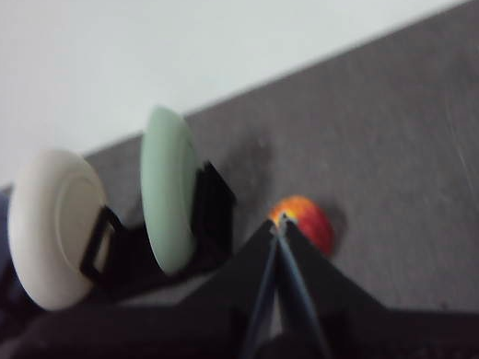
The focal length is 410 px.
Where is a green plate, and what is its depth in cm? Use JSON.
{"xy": [168, 154], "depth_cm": 41.3}
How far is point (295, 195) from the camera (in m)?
0.548
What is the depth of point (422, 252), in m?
0.418
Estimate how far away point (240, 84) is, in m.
0.802
